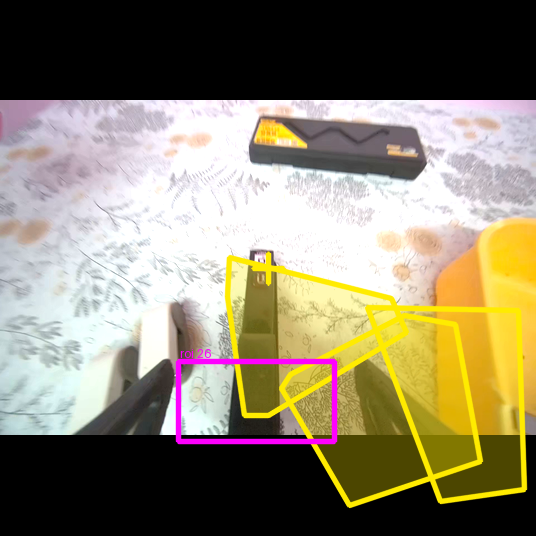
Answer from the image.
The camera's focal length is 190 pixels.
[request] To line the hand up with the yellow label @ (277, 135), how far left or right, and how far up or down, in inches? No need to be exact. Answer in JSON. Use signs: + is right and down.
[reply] {"right_in": 1, "down_in": -5}
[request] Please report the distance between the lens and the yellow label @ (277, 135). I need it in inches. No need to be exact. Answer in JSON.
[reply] {"result_in": 11}
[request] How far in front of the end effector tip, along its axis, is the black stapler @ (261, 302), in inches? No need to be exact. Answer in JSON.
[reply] {"result_in": 3}
